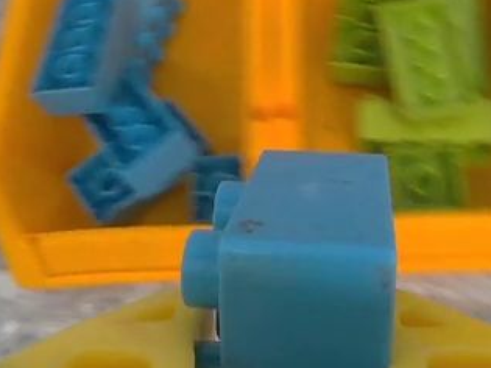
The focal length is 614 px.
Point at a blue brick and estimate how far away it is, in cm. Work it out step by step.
Pixel: (305, 265)
Endpoints: (218, 309), (391, 309)
Apparent span = 391 - 218 = 173 px
Real span ≈ 1.8 cm
Depth = focal length * real span / apparent span = 614 * 1.8 / 173 = 6.4 cm
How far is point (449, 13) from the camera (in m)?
0.294
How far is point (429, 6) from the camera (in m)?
0.295
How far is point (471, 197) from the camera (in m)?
0.288
